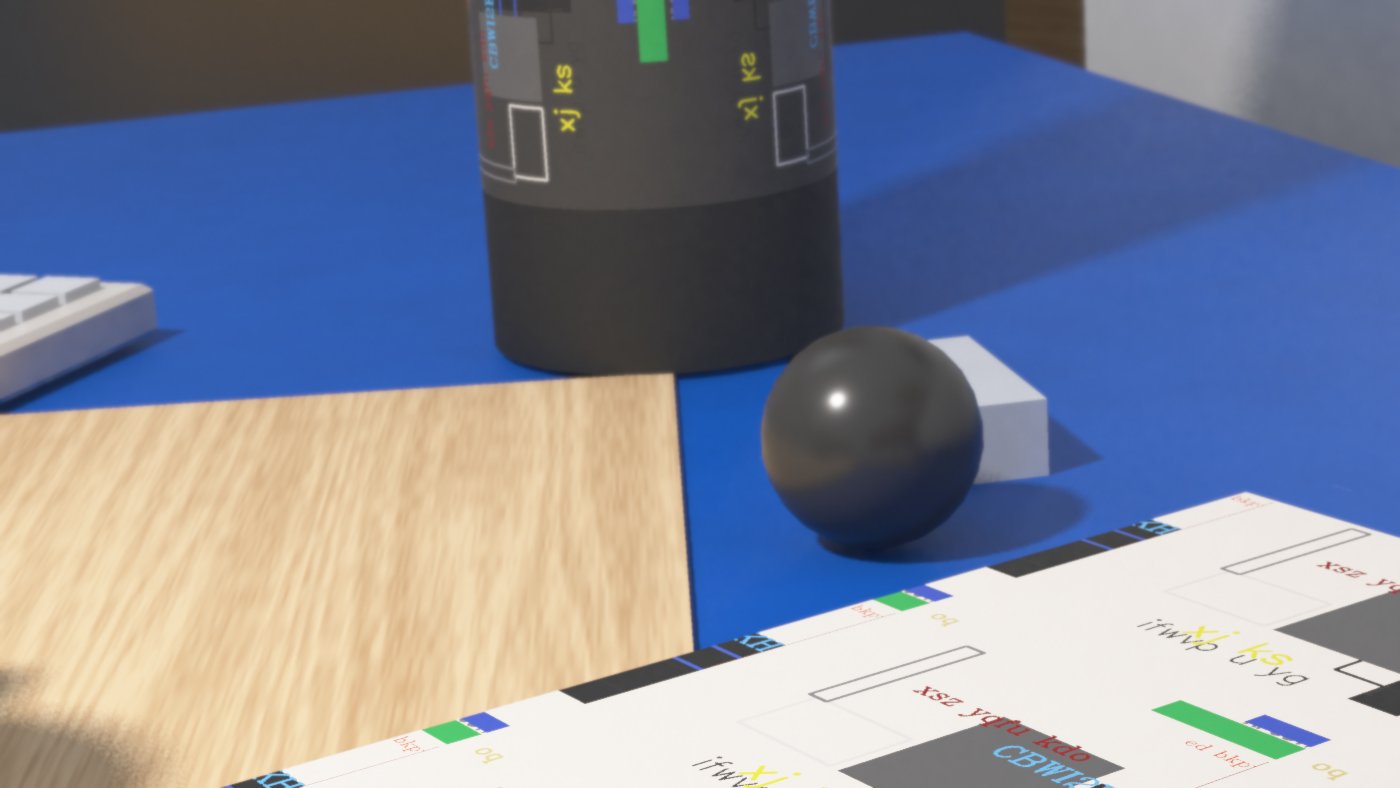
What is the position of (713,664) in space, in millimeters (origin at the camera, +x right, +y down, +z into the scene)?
(2, 39, 426)

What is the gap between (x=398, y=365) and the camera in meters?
0.733

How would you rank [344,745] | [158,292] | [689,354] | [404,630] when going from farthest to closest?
[158,292]
[689,354]
[404,630]
[344,745]

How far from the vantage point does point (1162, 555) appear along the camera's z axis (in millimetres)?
461

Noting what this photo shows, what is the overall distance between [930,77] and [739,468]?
50.4 centimetres

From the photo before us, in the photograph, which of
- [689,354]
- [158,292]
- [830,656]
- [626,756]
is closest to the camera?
[626,756]

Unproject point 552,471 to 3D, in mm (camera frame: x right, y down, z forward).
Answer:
(-31, 16, 629)

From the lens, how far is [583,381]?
70.0 centimetres

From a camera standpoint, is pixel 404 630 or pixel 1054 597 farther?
pixel 404 630

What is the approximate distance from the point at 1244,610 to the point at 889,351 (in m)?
0.135

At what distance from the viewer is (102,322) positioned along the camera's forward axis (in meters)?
0.747

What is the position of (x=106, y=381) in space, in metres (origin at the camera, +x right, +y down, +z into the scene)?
(-0.147, -0.003, 0.735)

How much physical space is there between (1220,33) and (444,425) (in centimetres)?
54.2

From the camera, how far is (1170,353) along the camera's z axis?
2.299 feet

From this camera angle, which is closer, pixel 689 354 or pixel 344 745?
pixel 344 745

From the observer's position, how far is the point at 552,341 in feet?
2.327

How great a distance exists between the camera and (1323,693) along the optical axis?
1.317 feet

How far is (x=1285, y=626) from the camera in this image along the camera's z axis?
427 millimetres

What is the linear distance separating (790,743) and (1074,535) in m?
0.188

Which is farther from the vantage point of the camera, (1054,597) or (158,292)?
(158,292)

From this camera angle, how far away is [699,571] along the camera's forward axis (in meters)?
0.565

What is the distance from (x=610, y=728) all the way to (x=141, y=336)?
389 millimetres

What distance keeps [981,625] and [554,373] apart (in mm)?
294
